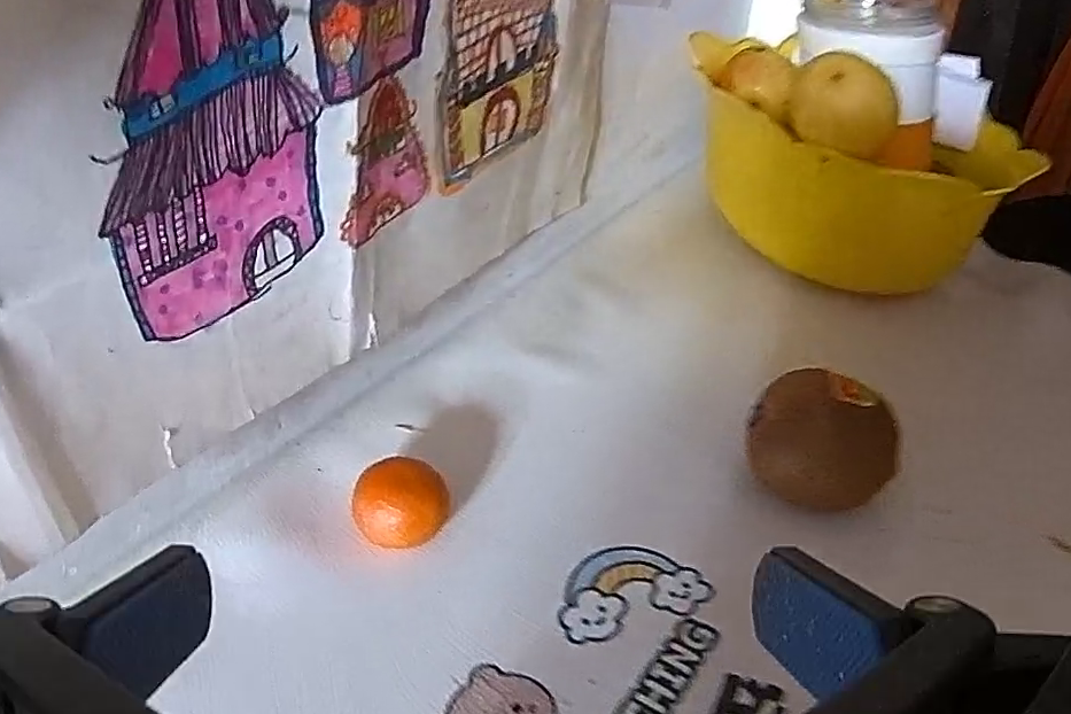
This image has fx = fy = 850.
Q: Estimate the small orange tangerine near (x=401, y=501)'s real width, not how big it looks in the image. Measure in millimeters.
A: approx. 35 mm
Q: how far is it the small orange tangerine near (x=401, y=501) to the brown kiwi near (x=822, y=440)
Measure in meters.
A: approx. 0.157 m
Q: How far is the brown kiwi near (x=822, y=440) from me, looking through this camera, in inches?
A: approx. 11.9 in
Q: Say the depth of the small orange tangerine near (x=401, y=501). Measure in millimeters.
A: approx. 283 mm
